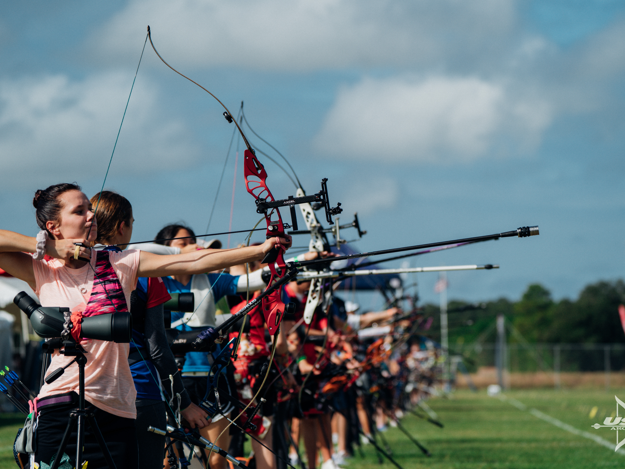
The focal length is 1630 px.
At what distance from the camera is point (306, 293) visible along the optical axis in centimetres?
1272

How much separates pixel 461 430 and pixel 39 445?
21760mm

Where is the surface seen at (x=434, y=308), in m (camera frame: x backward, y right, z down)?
(-23.68, 1.78, 1.08)

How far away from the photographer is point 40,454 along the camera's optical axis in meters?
5.50

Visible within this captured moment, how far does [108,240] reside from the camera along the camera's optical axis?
6763 mm

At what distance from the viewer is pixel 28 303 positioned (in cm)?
553

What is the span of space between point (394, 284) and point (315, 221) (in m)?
18.2

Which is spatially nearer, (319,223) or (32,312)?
(32,312)

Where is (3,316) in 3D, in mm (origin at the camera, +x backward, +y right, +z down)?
(-30417, -5785, 1542)

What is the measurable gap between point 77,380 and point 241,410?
3505mm

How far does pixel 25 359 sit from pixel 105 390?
25.8 m

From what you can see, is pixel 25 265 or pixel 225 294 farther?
pixel 225 294

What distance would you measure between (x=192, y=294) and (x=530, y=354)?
71417mm

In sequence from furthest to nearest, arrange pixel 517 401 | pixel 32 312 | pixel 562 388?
pixel 562 388
pixel 517 401
pixel 32 312

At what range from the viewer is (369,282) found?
29733 mm

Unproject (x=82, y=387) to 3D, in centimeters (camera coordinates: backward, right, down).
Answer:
(-527, -75, 50)

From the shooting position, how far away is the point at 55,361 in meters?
5.61

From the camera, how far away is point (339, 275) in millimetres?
8726

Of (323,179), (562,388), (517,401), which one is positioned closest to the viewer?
(323,179)

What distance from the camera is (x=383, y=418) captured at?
28.5 m

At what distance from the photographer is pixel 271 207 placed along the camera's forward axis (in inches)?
258

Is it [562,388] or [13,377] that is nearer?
[13,377]

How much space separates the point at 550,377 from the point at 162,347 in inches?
2759
